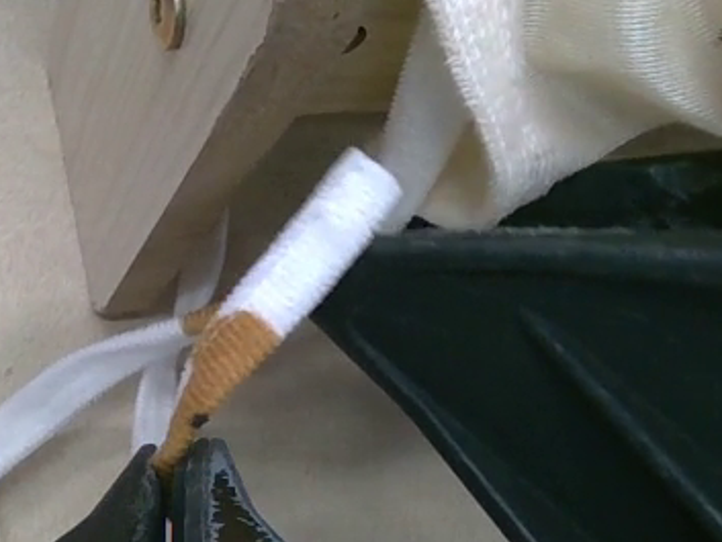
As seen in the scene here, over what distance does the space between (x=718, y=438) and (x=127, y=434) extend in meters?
0.136

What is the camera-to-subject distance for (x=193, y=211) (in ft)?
0.516

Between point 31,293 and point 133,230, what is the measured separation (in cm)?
5.1

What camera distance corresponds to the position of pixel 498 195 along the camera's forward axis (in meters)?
0.140

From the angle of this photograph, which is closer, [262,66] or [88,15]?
[262,66]

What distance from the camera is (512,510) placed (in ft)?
0.441

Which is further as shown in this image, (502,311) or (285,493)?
(285,493)

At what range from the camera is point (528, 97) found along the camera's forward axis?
13.6cm

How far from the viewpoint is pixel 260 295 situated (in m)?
0.130

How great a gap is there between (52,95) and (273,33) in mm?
135

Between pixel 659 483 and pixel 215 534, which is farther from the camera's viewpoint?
pixel 659 483

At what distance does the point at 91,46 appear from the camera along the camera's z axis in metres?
0.181

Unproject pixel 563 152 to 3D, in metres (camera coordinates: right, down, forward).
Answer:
(0.030, -0.018, 0.141)

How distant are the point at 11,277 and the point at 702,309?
0.516 ft

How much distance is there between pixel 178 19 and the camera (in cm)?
13.1

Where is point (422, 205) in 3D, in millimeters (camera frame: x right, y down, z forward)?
(10, -11, 153)

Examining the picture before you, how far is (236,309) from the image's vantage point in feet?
0.427

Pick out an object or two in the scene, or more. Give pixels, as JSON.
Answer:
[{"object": "tie", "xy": [254, 322]}]
